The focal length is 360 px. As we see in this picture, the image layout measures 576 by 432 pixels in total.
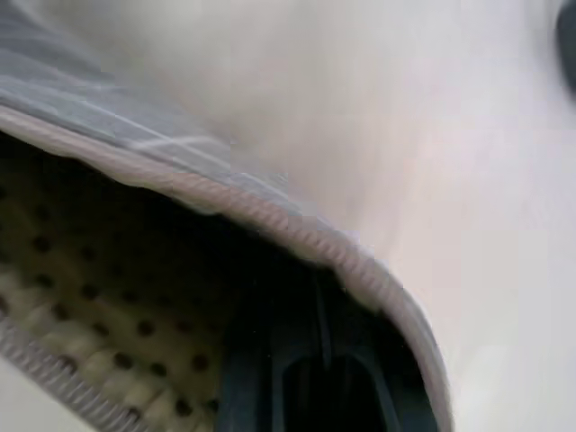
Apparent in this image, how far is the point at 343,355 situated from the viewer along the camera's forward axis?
58 millimetres

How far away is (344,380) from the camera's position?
5.9 centimetres

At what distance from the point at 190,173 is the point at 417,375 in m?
0.050

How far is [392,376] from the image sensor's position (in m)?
0.057

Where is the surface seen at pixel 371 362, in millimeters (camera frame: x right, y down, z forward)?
(14, 24, 57)

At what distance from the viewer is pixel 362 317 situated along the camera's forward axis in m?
0.063

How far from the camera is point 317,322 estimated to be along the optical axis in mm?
62

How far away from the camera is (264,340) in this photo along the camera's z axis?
0.060 meters

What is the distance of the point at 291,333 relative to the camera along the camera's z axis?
0.061m

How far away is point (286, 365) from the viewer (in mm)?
56

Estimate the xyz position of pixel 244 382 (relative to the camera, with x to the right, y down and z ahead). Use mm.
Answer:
(-6, 26, 56)

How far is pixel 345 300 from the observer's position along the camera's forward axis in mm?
65

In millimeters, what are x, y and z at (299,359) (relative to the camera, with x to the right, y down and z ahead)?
(3, 23, 57)
